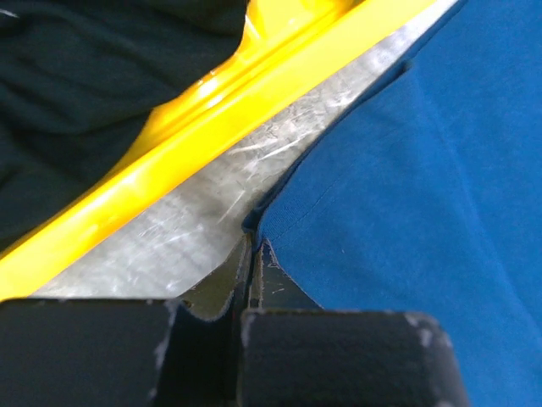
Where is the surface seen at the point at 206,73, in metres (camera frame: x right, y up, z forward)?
(-0.024, 0.050, 0.125)

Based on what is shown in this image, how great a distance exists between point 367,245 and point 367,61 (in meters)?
0.095

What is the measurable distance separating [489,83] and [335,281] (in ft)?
0.462

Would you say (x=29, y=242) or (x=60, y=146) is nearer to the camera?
(x=29, y=242)

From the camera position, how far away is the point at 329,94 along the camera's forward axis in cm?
16.1

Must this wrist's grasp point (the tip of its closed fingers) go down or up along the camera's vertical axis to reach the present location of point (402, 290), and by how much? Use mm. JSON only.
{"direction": "down", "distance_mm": 32}

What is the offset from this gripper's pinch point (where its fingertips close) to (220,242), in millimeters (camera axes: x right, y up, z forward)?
(-19, 0, 16)

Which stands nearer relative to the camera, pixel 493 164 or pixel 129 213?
pixel 129 213

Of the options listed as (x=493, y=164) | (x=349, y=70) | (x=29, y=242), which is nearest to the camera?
(x=29, y=242)

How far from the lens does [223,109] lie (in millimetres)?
90

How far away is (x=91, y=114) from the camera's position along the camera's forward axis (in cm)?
10.5

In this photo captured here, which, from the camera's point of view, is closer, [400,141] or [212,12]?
[212,12]

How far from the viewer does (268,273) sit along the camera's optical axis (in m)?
0.100

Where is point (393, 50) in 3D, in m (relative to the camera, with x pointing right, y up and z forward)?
(0.061, 0.077, 0.163)

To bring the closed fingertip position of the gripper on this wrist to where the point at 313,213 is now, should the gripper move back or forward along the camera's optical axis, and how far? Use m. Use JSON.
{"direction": "forward", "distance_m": 0.022}

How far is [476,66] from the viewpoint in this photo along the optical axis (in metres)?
0.180

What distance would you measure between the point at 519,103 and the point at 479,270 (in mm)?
102

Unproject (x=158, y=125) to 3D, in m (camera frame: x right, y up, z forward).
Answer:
(-0.046, 0.033, 0.136)

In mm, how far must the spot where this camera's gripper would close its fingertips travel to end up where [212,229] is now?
27

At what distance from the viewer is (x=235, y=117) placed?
91 millimetres

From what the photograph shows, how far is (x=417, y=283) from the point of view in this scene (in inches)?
7.71

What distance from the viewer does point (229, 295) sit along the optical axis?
83mm

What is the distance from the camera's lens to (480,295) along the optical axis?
0.211m

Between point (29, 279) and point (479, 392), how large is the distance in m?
0.273

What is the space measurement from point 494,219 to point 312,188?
128 millimetres

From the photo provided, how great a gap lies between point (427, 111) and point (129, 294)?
0.588 ft

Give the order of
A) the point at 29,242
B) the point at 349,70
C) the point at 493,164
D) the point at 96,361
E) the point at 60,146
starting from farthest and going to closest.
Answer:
1. the point at 493,164
2. the point at 349,70
3. the point at 60,146
4. the point at 29,242
5. the point at 96,361
